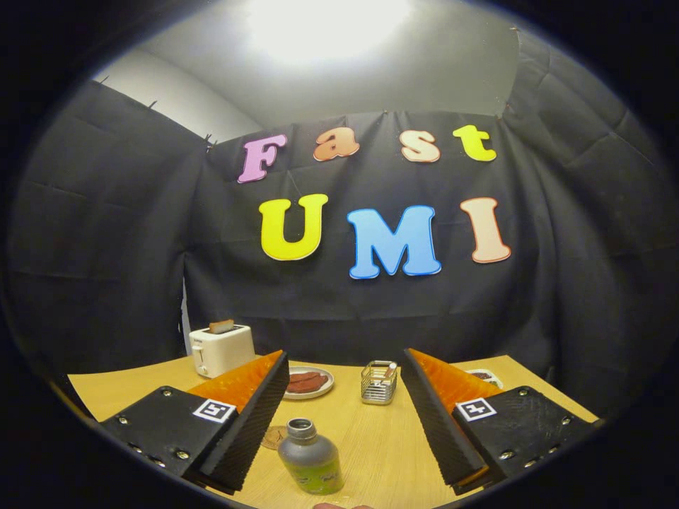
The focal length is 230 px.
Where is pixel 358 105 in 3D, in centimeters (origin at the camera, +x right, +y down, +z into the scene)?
(21.4, -195.0, 211.5)

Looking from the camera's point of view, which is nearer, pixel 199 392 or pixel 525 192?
pixel 199 392

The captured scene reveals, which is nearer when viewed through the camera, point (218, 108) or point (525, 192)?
point (525, 192)

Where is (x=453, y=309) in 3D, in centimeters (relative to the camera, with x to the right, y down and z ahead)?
(39.9, 22.0, 72.4)

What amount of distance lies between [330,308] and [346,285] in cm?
11.5

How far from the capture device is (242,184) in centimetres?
107.4

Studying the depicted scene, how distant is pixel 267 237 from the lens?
3.119ft

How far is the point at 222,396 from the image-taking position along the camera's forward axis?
0.250 ft

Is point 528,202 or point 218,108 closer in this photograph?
point 528,202

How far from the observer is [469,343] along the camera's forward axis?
2.226ft

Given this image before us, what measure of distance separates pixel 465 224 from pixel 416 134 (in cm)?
57.3

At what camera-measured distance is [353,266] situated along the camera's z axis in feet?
2.754

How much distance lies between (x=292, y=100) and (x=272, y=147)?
176.2 cm

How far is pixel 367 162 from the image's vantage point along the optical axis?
0.942 m

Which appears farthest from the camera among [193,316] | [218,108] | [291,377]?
[218,108]

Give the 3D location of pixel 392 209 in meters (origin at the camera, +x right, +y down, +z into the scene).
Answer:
(0.202, -0.199, 0.861)

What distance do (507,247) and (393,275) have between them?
47.2 centimetres

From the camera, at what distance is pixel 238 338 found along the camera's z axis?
60.7 centimetres

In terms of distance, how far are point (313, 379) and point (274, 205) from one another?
81.3 cm

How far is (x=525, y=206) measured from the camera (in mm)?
717

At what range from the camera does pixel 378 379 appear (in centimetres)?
41.6

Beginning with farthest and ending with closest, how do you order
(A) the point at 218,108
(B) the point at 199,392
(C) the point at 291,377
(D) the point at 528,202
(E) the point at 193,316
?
1. (A) the point at 218,108
2. (E) the point at 193,316
3. (D) the point at 528,202
4. (C) the point at 291,377
5. (B) the point at 199,392

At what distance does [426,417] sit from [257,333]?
91.9cm
